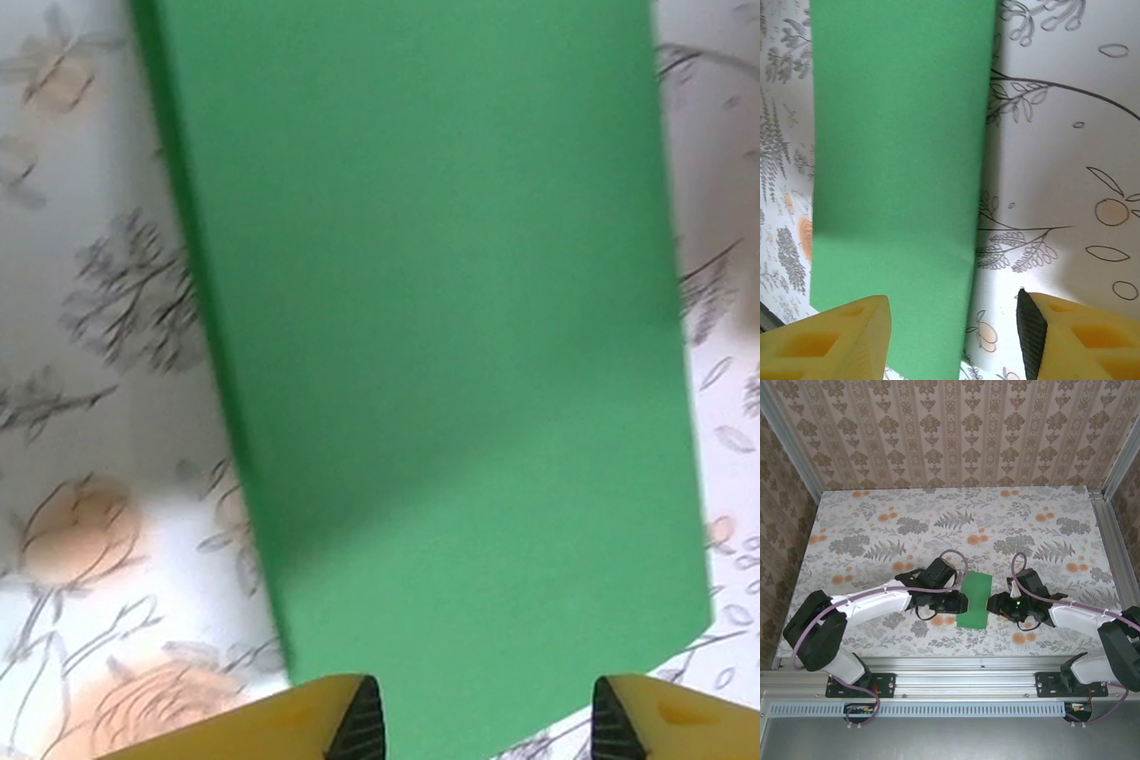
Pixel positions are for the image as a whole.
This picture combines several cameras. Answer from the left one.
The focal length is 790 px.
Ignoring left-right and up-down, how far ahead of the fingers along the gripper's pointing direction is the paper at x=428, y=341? 60 mm or so.
